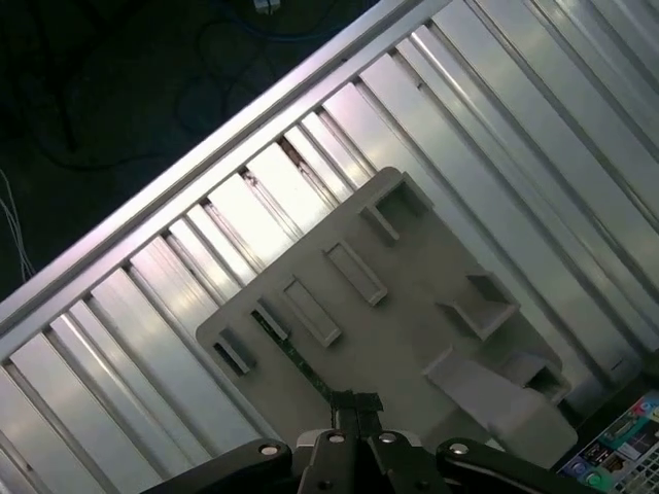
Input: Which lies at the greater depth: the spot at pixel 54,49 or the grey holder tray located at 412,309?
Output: The spot at pixel 54,49 is further away.
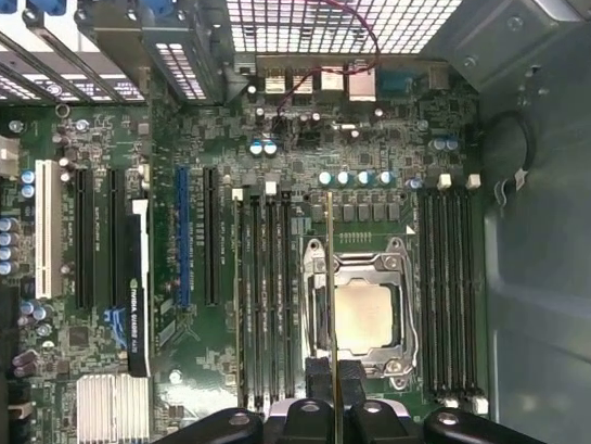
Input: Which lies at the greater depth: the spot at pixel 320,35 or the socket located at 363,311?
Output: The socket located at 363,311 is further away.
